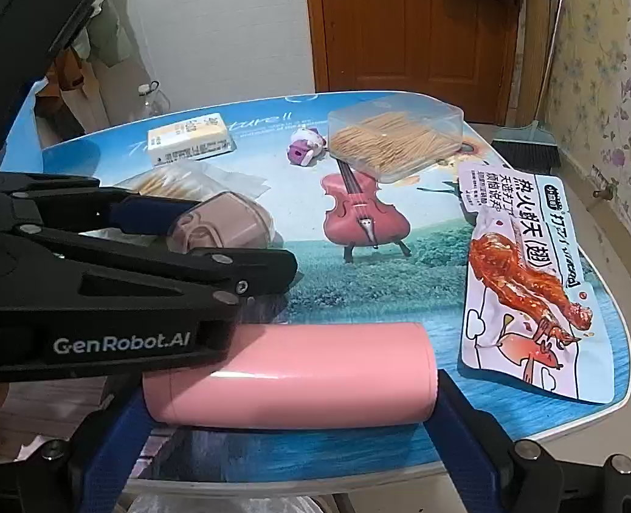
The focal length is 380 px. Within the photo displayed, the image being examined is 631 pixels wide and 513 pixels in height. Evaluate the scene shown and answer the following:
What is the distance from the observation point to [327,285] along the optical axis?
0.168 metres

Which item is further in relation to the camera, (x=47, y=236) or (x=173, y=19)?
(x=173, y=19)

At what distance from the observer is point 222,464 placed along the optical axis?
0.107 meters

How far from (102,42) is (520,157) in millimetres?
1625

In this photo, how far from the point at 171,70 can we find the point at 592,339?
1713mm

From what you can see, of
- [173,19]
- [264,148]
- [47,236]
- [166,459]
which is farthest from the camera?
[173,19]

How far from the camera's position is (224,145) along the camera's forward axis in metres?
0.270

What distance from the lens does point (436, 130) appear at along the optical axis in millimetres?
237

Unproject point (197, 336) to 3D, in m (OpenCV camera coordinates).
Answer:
(-0.031, 0.021, 0.094)

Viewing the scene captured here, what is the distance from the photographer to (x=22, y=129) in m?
0.203

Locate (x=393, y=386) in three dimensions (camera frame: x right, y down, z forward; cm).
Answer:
(2.3, 3.7, 10.0)

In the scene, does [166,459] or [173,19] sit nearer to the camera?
[166,459]

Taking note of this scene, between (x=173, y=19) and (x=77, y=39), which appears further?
(x=173, y=19)

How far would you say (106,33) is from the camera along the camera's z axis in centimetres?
102.8

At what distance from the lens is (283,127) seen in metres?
0.308

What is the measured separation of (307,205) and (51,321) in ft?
0.555

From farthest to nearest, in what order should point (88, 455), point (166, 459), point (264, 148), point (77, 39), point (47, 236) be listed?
point (77, 39) > point (264, 148) > point (166, 459) > point (47, 236) > point (88, 455)

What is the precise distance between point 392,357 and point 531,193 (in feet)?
0.537

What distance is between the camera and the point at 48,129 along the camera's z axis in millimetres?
1050

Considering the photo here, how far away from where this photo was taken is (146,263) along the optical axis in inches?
3.82

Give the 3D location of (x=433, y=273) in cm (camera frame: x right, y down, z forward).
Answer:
(5.6, 0.8, 17.0)

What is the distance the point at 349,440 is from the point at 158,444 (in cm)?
6.7

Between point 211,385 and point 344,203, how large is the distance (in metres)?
0.143
